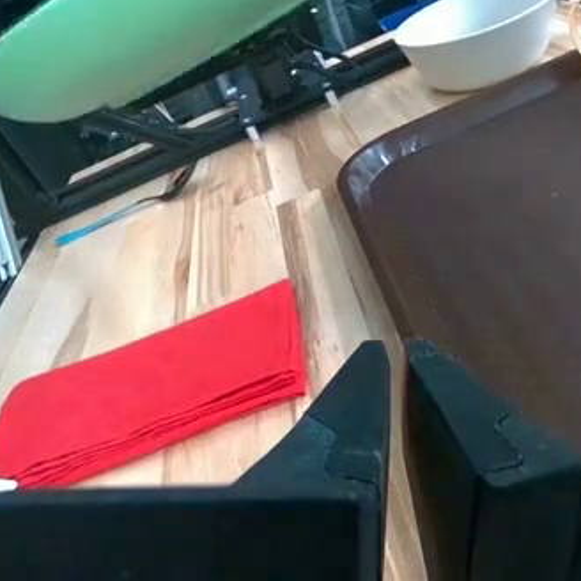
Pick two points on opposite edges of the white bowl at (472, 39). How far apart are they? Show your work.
Physical size ≈ 14.1 cm
Edges: (412, 63), (555, 6)
Size in pixels = √((555 - 412)² + (63 - 6)²) = 154 px
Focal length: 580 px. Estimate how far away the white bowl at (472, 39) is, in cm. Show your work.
Depth = focal length × physical size / size in pixels = 580 × 14.1 / 154 = 53.1 cm
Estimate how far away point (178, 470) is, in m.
0.326
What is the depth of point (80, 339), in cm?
48.5
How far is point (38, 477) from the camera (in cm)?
35.0
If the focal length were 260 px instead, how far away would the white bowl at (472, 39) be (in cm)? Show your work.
Depth = focal length × physical size / size in pixels = 260 × 14.1 / 154 = 23.8 cm
